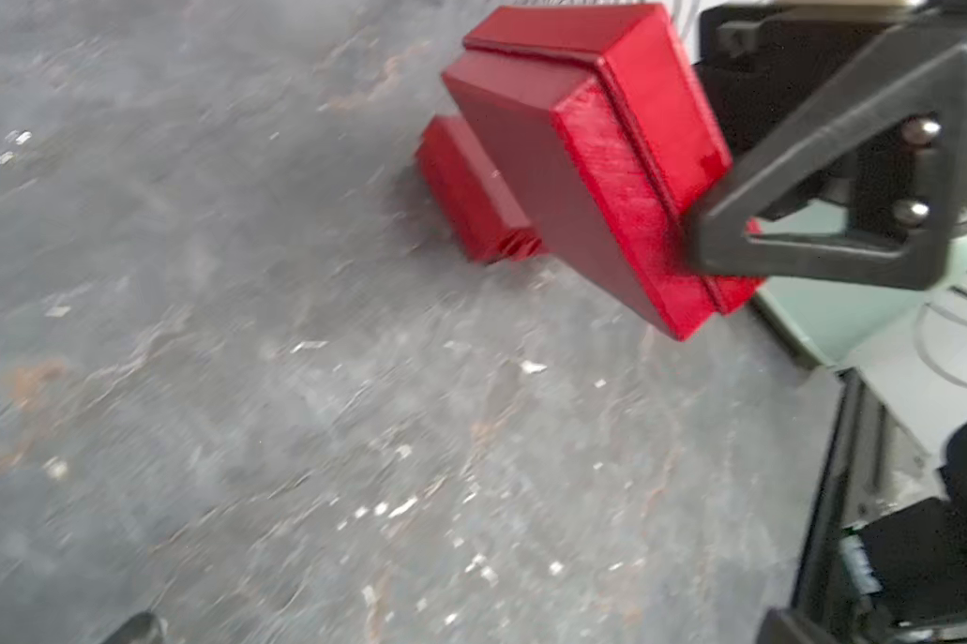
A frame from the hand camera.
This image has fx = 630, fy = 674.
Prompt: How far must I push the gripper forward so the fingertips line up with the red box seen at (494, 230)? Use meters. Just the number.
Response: 0.267

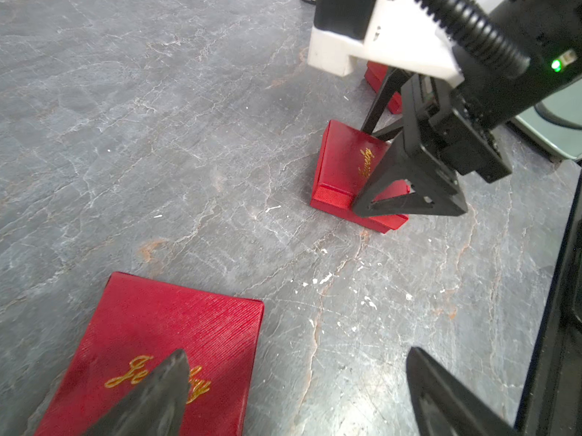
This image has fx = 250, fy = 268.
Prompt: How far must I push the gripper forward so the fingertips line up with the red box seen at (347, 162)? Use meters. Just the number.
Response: 0.157

